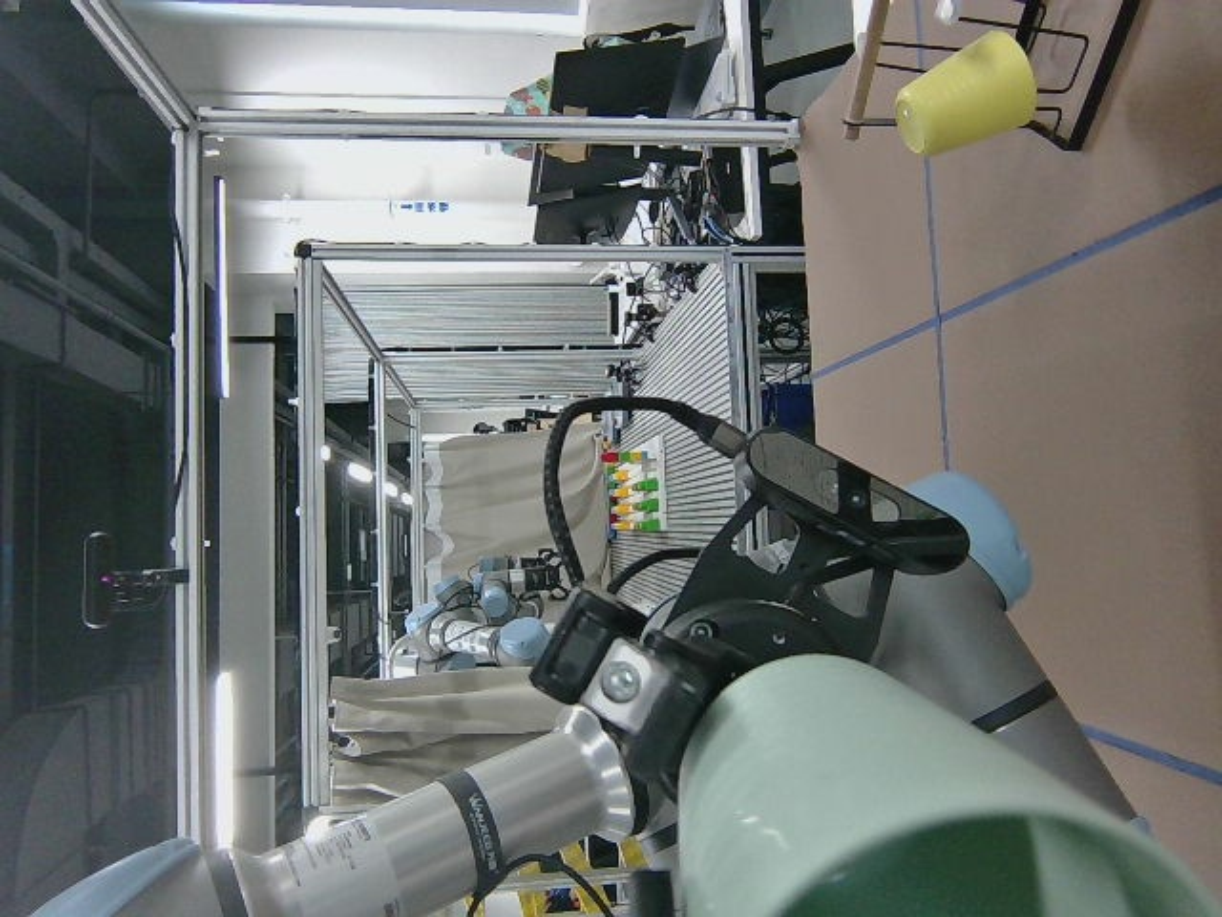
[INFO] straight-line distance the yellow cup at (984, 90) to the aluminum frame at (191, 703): 1.24 metres
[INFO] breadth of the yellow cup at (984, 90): 0.07 metres
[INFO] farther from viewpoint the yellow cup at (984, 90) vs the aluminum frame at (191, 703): The aluminum frame
